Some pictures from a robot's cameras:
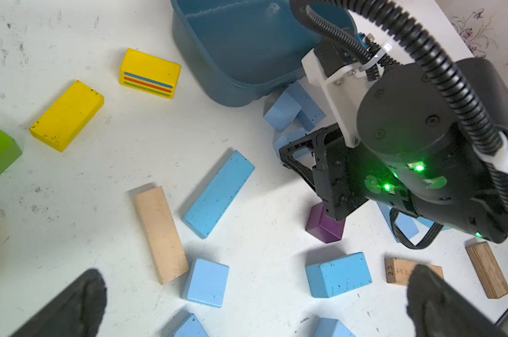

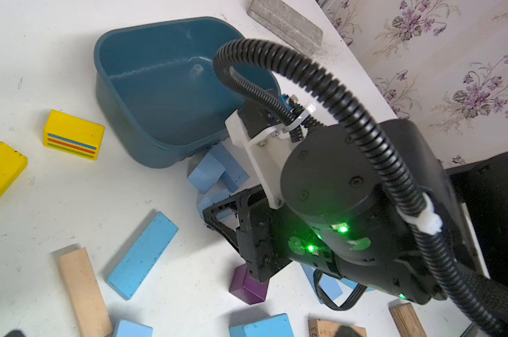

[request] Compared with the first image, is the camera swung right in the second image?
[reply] yes
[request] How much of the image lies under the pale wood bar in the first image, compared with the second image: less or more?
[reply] more
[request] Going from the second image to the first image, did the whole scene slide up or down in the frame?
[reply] up
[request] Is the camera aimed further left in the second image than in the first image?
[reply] no
